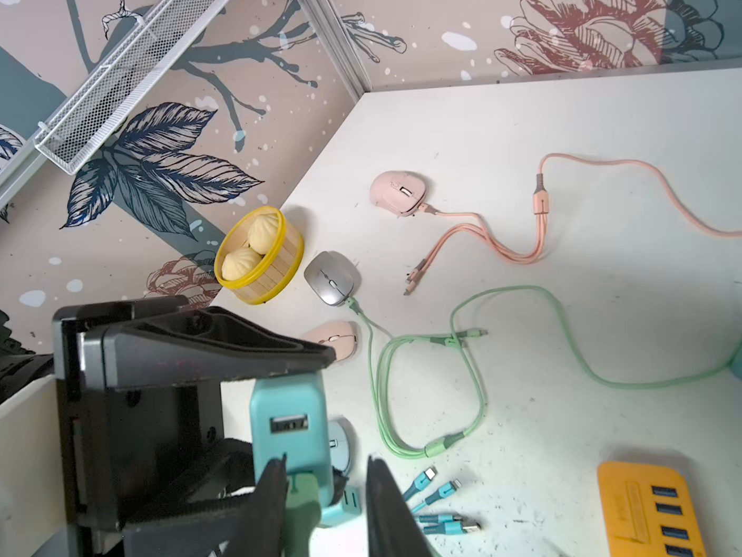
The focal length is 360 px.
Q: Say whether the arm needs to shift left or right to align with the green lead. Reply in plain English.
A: With the gripper as reference, the green lead sits to the right.
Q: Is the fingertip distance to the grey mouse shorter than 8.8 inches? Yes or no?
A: no
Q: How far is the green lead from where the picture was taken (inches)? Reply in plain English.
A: The z-distance from the camera to the green lead is 18.9 inches.
